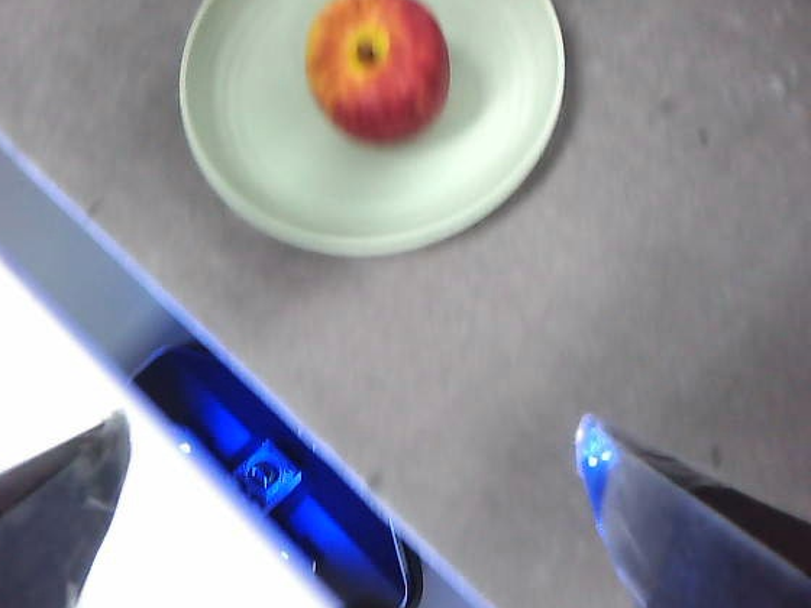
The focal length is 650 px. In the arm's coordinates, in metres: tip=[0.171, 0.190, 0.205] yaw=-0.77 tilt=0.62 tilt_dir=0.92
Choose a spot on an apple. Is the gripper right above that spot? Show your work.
Apple: pixel (378, 62)
Where the gripper would land: (386, 454)
Error right in the picture ~ -0.002 m
Error up in the picture ~ 0.173 m
Picture right, in the arm's axes = (cos(yaw), sin(yaw)) = (cos(-0.77), sin(-0.77)) = (0.718, -0.696)
Picture up, in the arm's axes = (-sin(yaw), cos(yaw)) = (0.696, 0.718)
Move = error right * picture right + error up * picture up = -0.002 * (0.718, -0.696) + 0.173 * (0.696, 0.718) = (0.119, 0.126) m
New position = tip + move = (0.171, 0.190) + (0.119, 0.126) = (0.290, 0.316) m
Distance to move = sqrt(0.119**2 + 0.126**2) = 0.173 m
Lined up (within 0.02 m)? 0.173 >= 0.02, so no
